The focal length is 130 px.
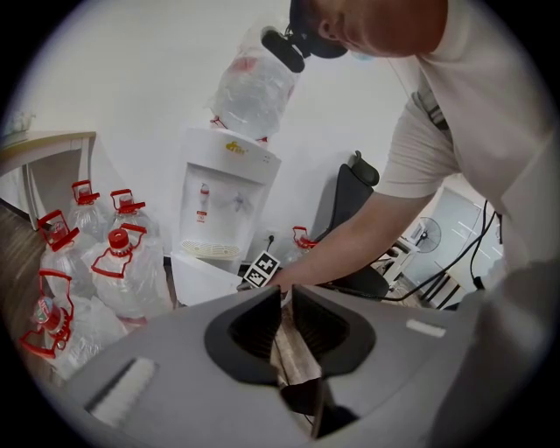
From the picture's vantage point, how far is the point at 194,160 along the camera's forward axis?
29.8 centimetres

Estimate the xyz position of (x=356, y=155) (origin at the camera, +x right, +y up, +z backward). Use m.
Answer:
(0.502, 0.467, -0.776)

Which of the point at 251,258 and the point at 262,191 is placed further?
the point at 251,258

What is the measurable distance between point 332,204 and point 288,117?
658 mm

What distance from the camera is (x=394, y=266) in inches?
36.67

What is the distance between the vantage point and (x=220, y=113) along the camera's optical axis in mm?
323

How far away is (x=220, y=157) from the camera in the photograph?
32.1 cm

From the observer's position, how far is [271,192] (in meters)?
0.763

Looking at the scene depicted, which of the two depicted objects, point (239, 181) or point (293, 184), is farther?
point (293, 184)

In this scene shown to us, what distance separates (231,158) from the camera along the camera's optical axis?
33.4cm

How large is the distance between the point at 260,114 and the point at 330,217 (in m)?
0.855

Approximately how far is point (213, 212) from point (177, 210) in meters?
0.120

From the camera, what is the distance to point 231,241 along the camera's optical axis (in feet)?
1.656

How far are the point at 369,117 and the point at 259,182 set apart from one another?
99.5 centimetres

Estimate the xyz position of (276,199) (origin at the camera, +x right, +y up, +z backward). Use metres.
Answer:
(-0.037, 0.145, -0.801)

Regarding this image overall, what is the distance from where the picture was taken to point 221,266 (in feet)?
1.712

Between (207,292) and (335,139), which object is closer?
(207,292)

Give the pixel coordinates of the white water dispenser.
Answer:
(223, 200)
